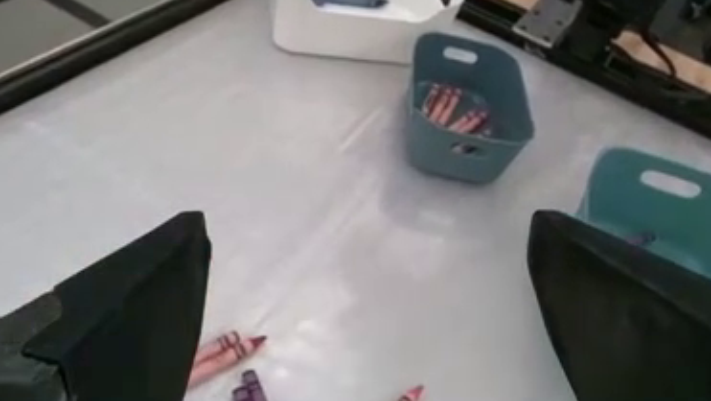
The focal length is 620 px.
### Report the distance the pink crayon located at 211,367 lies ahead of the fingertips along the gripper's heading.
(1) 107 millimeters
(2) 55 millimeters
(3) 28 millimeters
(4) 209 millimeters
4

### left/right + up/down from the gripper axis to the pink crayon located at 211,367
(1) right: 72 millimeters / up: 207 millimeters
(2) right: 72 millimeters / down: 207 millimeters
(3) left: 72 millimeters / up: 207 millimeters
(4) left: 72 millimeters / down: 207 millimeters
4

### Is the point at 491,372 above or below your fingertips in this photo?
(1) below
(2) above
1

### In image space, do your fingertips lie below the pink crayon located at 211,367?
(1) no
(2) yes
1

